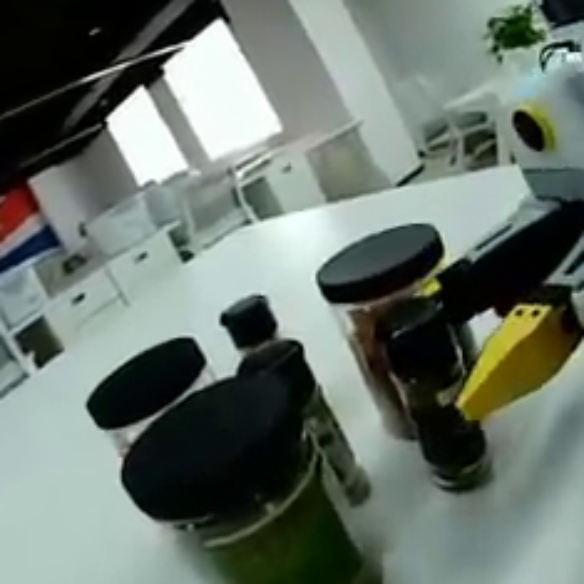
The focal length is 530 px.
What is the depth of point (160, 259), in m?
2.741
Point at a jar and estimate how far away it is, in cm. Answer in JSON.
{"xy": [227, 473], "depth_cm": 19.2}
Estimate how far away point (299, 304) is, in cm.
68.5
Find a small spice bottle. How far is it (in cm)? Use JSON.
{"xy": [418, 336], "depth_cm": 24.2}
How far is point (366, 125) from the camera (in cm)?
393.3
